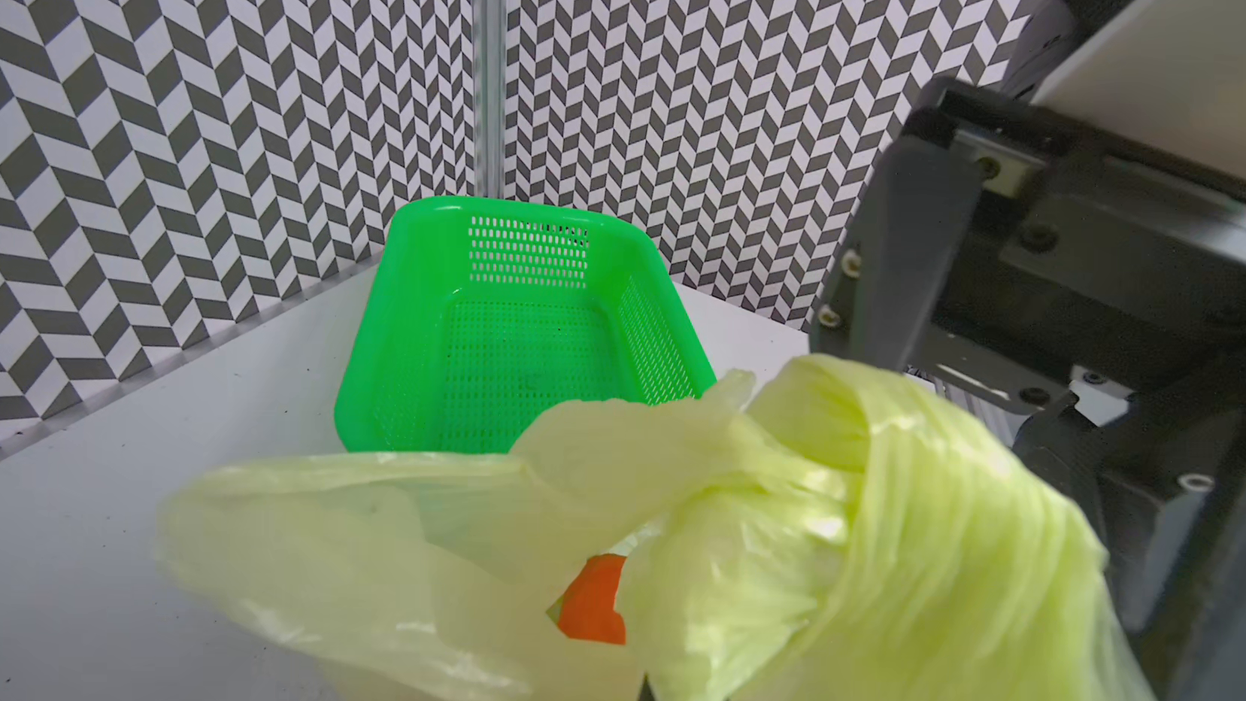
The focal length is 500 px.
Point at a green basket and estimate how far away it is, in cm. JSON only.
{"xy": [524, 311], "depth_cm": 57.9}
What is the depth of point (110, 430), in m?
0.378
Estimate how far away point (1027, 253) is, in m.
0.113
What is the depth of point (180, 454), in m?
0.376
